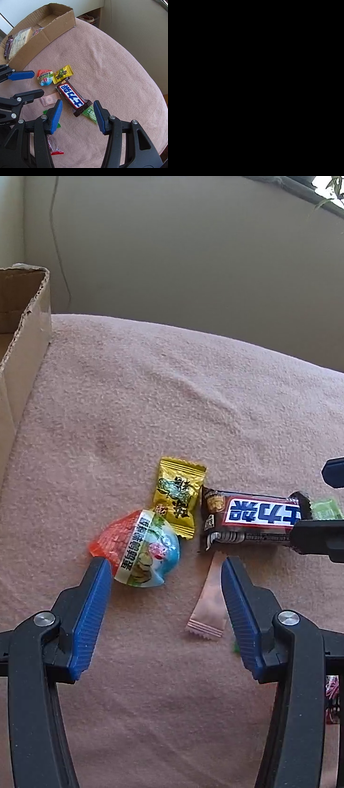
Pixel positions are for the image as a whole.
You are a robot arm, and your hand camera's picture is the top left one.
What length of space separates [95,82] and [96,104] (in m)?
0.068

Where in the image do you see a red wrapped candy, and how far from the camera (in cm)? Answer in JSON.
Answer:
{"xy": [54, 148], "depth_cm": 12.7}

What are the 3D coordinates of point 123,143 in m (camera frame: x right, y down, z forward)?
(0.102, 0.144, 0.138)

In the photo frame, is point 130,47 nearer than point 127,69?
No

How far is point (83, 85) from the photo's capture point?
0.168 metres

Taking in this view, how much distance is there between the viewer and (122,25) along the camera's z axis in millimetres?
408

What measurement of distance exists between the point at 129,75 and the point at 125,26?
1.598 ft

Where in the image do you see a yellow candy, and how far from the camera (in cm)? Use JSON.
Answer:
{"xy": [62, 74], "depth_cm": 16.4}

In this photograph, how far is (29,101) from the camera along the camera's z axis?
9.8cm

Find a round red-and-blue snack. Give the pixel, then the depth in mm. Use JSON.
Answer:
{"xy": [45, 77], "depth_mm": 158}

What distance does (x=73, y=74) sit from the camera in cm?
17.3

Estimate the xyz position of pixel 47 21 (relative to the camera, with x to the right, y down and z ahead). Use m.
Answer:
(-0.129, -0.235, 0.207)

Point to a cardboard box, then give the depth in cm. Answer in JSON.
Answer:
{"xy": [45, 37], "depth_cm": 15.9}

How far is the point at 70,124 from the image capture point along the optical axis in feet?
0.508

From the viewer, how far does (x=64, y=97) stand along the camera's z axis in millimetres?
148

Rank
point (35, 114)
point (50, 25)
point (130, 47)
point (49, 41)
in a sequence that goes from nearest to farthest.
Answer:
1. point (50, 25)
2. point (35, 114)
3. point (49, 41)
4. point (130, 47)

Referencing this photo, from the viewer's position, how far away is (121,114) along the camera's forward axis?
15.3 cm

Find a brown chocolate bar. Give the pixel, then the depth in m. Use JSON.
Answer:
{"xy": [72, 99], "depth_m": 0.145}

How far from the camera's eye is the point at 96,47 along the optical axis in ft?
0.595

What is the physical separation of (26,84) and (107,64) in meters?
0.209

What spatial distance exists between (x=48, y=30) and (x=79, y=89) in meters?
0.159

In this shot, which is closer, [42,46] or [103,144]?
[103,144]

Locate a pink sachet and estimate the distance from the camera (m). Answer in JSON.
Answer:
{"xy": [49, 100], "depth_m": 0.162}
